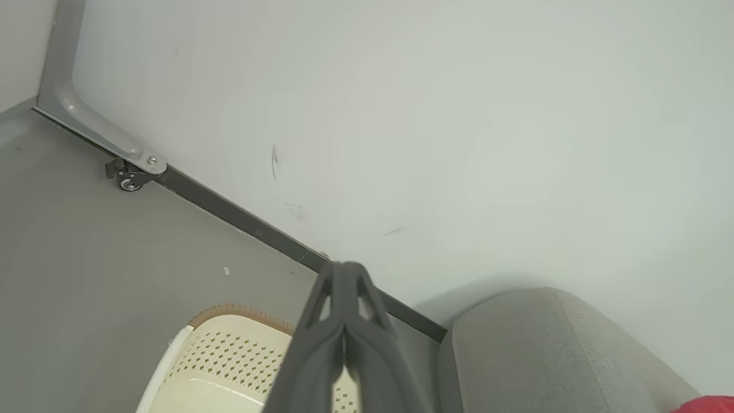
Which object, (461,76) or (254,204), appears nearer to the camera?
(461,76)

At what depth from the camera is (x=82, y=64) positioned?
1.708 ft

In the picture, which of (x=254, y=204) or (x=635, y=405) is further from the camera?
(x=254, y=204)

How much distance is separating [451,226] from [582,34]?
0.34 meters

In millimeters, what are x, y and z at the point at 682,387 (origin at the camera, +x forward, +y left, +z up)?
(663, -579, -331)

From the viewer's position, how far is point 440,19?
0.48 m

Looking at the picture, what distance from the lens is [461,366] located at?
0.67 metres

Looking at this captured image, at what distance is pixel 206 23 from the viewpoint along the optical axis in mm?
487

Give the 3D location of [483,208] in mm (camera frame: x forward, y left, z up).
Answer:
(648, -201, -4)

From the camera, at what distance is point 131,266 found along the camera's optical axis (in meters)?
0.50

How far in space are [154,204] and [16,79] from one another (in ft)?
0.79

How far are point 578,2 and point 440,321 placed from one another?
646 millimetres

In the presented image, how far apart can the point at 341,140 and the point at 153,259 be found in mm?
334

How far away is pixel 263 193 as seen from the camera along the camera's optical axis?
2.141 feet

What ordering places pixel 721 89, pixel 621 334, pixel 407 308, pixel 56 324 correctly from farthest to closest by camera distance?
pixel 407 308 → pixel 621 334 → pixel 721 89 → pixel 56 324

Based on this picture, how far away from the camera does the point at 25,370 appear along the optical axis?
0.35 metres

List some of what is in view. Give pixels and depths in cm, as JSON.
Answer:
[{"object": "basket", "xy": [206, 403], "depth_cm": 44.7}, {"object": "seat", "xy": [545, 396], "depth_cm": 52.8}]

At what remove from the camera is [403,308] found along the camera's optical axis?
0.82 metres
